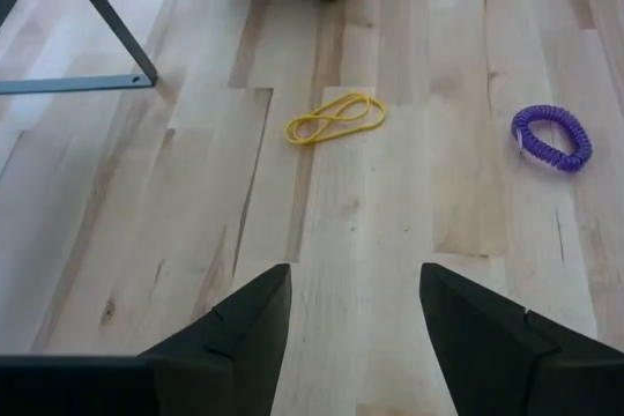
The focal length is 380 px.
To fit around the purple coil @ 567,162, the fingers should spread 0.054 meters.
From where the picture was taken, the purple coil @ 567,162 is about 0.243 meters away.
